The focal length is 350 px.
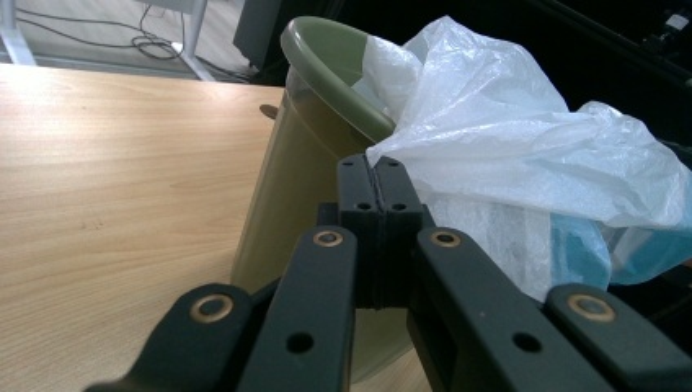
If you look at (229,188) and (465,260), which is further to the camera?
(229,188)

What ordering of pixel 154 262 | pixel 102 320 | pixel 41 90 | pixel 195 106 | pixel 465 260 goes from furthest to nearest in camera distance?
pixel 195 106 > pixel 41 90 > pixel 154 262 > pixel 102 320 > pixel 465 260

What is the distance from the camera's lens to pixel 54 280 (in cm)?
22.5

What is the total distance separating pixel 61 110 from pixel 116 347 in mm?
258

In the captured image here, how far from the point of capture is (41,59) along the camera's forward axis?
4.504ft

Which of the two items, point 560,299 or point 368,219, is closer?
point 560,299

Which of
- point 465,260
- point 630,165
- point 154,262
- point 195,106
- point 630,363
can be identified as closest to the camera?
point 630,363

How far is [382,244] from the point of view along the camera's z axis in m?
0.09

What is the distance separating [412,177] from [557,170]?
0.06 m

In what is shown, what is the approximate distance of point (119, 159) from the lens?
33.0 centimetres

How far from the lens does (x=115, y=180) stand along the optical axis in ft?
1.01

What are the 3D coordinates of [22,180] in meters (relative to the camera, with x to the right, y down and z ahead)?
(-0.246, -0.011, 0.268)

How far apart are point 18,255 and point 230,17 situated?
3.08 meters

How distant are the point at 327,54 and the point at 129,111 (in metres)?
0.26

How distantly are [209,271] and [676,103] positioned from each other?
1.18 metres

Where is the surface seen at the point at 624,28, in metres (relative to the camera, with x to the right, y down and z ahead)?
(0.779, -0.464, 0.975)

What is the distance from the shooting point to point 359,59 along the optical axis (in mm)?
284

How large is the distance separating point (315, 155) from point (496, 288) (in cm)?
11.8

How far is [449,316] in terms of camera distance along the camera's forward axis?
2.42 inches

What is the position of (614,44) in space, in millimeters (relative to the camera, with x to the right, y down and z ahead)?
(736, -410, 954)

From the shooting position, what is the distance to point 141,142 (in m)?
0.36

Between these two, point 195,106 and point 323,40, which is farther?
point 195,106

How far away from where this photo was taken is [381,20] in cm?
148.6
